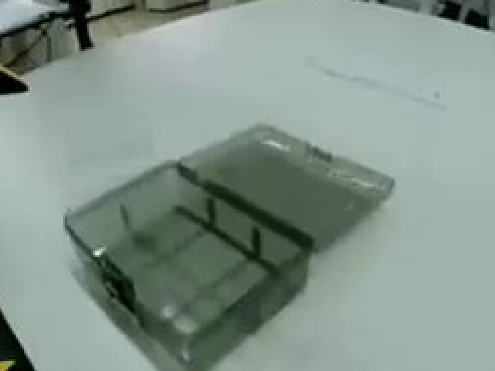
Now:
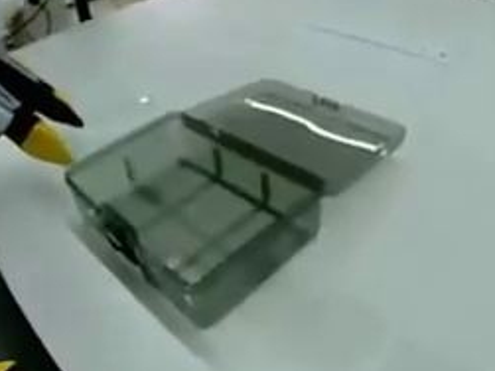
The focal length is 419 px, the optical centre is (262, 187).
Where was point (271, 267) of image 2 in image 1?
[262, 317]
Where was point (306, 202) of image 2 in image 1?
[296, 257]
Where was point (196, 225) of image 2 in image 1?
[190, 274]
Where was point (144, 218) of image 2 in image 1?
[140, 266]
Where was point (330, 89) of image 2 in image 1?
[323, 138]
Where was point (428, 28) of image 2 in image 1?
[424, 66]
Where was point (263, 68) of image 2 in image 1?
[259, 112]
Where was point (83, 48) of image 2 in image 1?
[85, 82]
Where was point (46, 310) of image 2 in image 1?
[47, 352]
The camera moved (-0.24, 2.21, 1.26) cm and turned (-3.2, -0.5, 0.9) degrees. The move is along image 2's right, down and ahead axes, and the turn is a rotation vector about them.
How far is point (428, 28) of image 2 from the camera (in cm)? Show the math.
Same point in image 1: (424, 66)
Lens distortion: too large to triangulate
Estimated depth ~ 65.8 cm
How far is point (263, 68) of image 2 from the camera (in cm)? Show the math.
Same point in image 1: (259, 112)
Lens distortion: small
With the camera's turn undone = (259, 112) rotated by (3.2, 0.5, -0.9) degrees = (261, 88)
Shift in y = 88 - 68 = 20 px
Pixels from centre = 88 - 187 = -99 px
Depth = (focal length * move down - pixels from centre * move ahead) / shift = (419 * 2.21 - (-99) * 1.26) / 20 = (925.99 - (-124.74)) / 20 = 1050.73 / 20 = 52.5 cm
